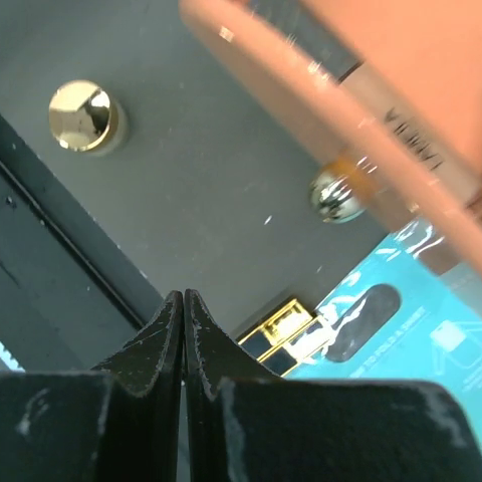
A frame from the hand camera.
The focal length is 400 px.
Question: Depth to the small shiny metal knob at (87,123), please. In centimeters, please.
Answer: 31.6 centimeters

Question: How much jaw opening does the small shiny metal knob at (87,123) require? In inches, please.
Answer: 2.4 inches

